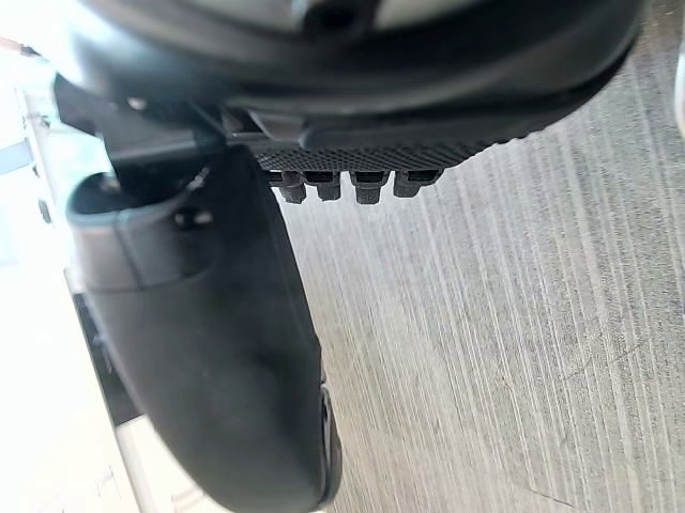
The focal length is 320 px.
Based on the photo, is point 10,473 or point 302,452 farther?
point 10,473

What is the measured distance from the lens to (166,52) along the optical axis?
42 millimetres

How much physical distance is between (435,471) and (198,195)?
45.49 inches

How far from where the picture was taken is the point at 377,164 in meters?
0.087

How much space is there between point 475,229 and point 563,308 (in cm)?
22.3

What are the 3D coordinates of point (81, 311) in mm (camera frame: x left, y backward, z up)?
(993, -1214, -185)

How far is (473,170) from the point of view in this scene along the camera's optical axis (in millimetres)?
672

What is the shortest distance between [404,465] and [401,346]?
0.436 metres

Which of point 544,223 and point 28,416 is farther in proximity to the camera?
point 28,416

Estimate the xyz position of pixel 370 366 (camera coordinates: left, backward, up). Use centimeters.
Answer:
(-7.9, -108.6, -34.9)

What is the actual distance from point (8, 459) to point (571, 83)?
2213 millimetres

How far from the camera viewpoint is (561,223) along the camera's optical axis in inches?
22.65

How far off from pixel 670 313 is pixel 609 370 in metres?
0.143

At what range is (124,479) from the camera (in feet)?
3.917

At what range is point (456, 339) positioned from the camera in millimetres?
805

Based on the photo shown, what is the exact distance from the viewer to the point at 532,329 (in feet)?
2.161

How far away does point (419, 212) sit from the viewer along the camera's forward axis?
800 mm

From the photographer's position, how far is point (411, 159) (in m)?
0.084

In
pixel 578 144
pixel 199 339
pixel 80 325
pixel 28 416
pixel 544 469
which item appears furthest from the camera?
pixel 28 416

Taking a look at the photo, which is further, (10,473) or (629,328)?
(10,473)

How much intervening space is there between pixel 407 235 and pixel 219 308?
2.684 ft

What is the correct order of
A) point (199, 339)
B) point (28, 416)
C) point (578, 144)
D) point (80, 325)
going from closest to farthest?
point (199, 339) < point (578, 144) < point (80, 325) < point (28, 416)

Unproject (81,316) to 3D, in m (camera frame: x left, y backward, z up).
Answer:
(0.988, -1.208, -0.204)
